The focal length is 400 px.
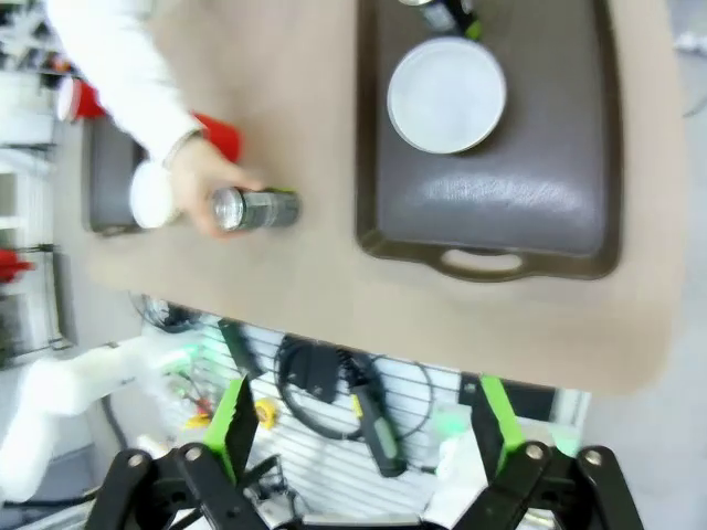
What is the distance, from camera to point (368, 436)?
2.102 ft

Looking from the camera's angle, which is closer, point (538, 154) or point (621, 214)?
point (621, 214)

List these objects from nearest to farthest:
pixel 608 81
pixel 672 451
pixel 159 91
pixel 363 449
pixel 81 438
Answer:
pixel 608 81, pixel 159 91, pixel 363 449, pixel 672 451, pixel 81 438

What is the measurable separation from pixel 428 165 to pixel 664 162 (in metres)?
0.259

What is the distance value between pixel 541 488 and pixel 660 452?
4.630ft

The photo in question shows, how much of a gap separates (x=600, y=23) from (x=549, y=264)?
0.878 feet

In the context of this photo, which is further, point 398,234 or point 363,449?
point 363,449

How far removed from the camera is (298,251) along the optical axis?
53.5 cm

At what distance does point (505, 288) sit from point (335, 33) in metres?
0.381

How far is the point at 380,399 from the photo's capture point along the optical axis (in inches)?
26.56

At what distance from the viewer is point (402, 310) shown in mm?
472

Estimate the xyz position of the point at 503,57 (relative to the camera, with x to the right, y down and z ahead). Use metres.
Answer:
(0.158, -0.229, 0.365)

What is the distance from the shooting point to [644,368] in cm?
33.8

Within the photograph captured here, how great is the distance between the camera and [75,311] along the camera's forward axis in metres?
3.090

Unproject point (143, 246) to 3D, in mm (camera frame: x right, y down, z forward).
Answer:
(-428, -52, 733)

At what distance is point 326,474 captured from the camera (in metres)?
0.758

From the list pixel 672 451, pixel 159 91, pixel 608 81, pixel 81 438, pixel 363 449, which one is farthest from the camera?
pixel 81 438

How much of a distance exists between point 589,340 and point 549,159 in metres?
0.192

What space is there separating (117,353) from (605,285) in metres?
0.944

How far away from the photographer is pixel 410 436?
65.6cm

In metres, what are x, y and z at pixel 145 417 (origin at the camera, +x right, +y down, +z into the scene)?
(-1.565, 1.088, 2.582)

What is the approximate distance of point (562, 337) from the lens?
0.382 meters
